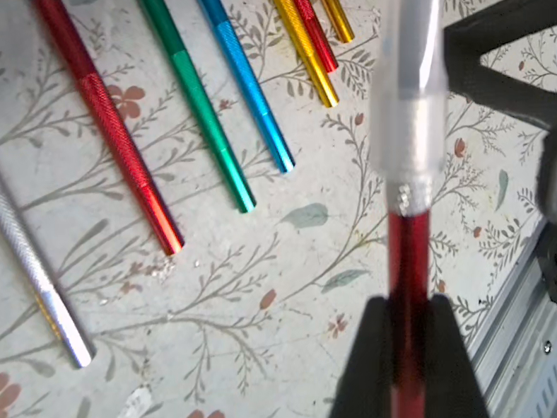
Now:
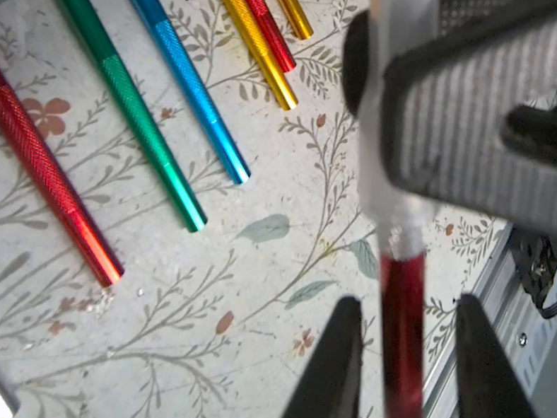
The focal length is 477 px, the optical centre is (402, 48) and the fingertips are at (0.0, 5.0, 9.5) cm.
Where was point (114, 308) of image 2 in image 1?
[174, 276]
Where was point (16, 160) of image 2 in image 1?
[100, 138]
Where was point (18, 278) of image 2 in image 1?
[98, 241]
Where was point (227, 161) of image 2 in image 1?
[274, 151]
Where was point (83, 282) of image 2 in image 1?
[150, 250]
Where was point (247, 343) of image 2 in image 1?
[286, 320]
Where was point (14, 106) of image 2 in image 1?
[100, 91]
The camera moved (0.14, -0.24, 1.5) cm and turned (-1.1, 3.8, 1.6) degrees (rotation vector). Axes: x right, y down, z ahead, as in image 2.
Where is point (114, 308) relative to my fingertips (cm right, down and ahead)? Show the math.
Same point in image 1: (174, 276)
Lens distortion: small
With the camera's turn undone = (174, 276) rotated by (1.1, -3.8, -1.6) degrees = (143, 279)
Disparity in x = 143 - 114 = 29 px
Pixels from centre = 143 - 402 = -259 px
Depth = (focal length * move right - pixels from centre * move ahead) / disparity = (477 * 0.14 - (-259) * 1.5) / 29 = (66.78 - (-388.5)) / 29 = 455.28 / 29 = 15.7 cm
Right of the camera: about -9.5 cm
Down from the camera: about 8.0 cm
Offset = (right, down, depth) - fingertips = (-9.5, 8.0, 15.7) - (0.0, 5.0, 9.5) = (-9.5, 3.0, 6.2) cm
If I closed now, would that point be between the fingertips? no
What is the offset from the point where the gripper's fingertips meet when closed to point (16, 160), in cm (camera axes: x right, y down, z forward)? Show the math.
Same point in image 1: (100, 138)
Lens distortion: small
With the camera's turn undone = (100, 138) rotated by (1.1, -3.8, -1.6) degrees = (58, 142)
Disparity in x = 58 - 16 = 42 px
Pixels from centre = 58 - 402 = -344 px
Depth = (focal length * move right - pixels from centre * move ahead) / disparity = (477 * 0.14 - (-344) * 1.5) / 42 = (66.78 - (-516)) / 42 = 582.78 / 42 = 13.9 cm
Right of the camera: about -11.3 cm
Down from the camera: about 3.1 cm
Offset = (right, down, depth) - fingertips = (-11.3, 3.1, 13.9) - (0.0, 5.0, 9.5) = (-11.3, -1.9, 4.4) cm
If I closed now, would that point be between the fingertips? no
